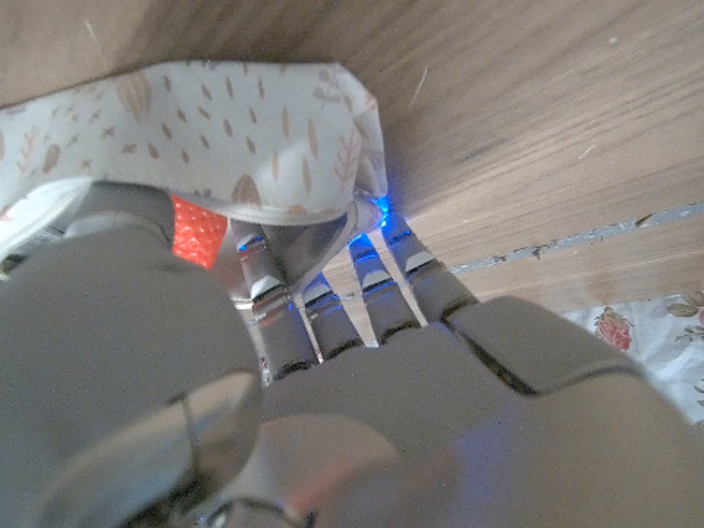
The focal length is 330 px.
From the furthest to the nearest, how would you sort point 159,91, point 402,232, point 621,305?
point 621,305, point 402,232, point 159,91

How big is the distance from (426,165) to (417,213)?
0.137 feet

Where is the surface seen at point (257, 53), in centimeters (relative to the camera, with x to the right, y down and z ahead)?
(-2.7, -5.5, 9.3)

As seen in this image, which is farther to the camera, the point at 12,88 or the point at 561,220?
the point at 561,220

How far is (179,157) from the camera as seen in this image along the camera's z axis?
0.09m

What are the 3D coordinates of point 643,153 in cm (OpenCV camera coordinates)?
(12.8, -4.5, 15.1)

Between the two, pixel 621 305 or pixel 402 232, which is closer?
pixel 402 232

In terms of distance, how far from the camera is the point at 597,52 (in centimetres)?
10.4

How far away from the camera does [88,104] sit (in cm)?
9.4

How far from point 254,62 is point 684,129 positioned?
167 millimetres

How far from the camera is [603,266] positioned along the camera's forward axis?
0.937 feet

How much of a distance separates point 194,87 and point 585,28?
11.2cm

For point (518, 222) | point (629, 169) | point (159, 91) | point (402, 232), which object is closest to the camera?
point (159, 91)

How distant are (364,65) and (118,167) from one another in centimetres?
7.5

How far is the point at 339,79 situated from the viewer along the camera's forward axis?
0.10m

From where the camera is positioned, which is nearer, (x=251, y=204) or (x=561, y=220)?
(x=251, y=204)

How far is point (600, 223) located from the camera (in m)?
0.21

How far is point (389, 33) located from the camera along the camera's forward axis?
0.09 metres

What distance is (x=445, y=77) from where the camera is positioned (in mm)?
108

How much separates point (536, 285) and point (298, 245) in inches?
11.44

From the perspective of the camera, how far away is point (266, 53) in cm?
9.3

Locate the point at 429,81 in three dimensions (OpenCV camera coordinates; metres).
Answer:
(0.025, -0.054, 0.109)

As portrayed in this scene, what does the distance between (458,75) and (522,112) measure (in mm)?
33
